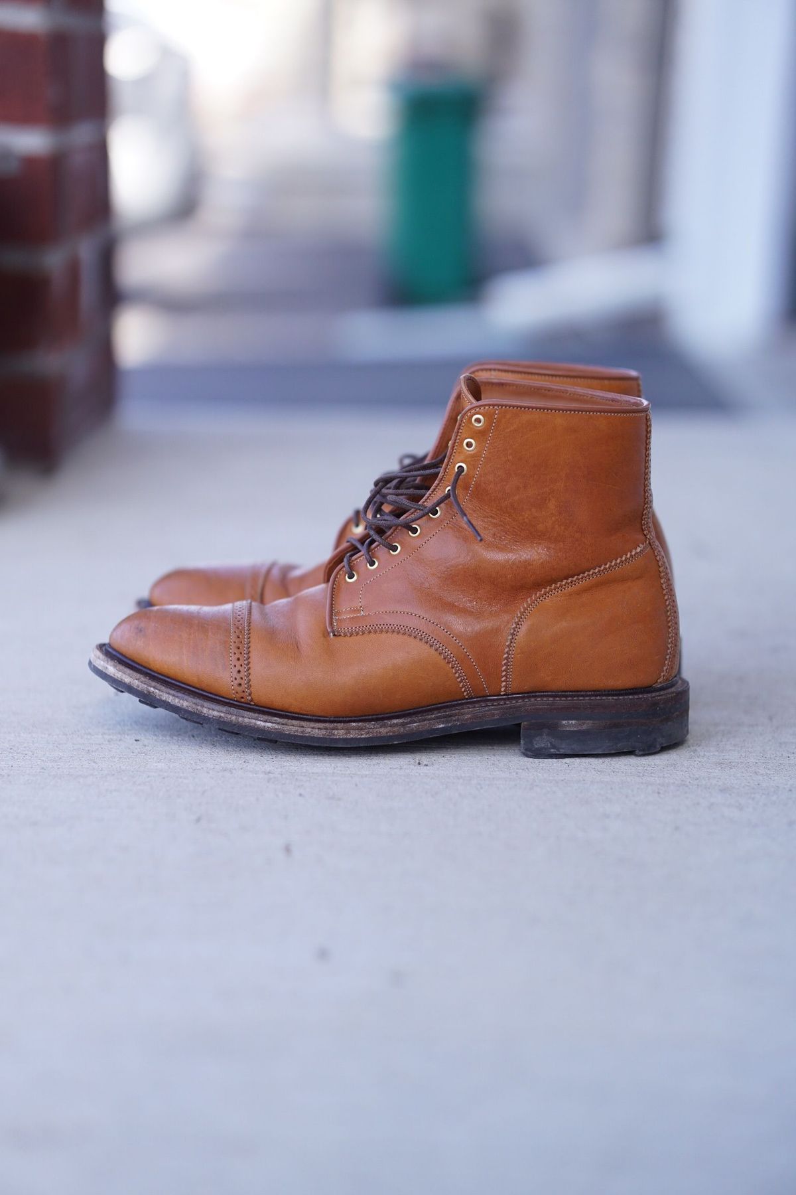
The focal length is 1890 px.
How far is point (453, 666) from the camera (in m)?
0.973
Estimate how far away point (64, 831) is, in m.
0.909
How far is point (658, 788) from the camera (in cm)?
96.3
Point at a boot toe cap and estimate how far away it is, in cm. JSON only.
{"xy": [179, 644], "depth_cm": 97.1}
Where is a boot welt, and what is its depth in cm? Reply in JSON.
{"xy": [385, 729], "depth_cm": 97.8}
